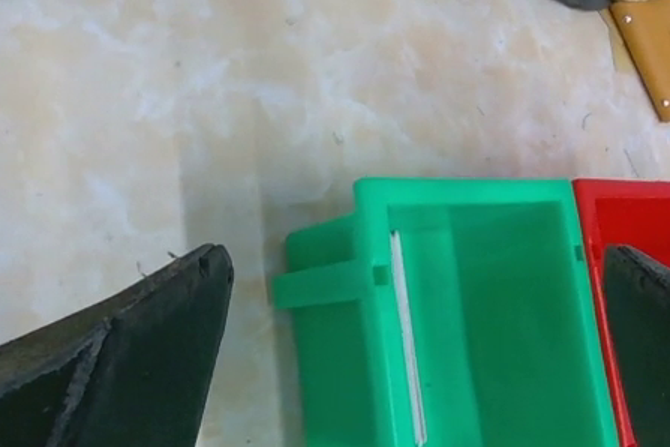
- sideways alignment to the card holder @ <658, 59>: right 191 mm
- the card holder @ <658, 59> forward distance from tips along the gripper's axis: 316 mm
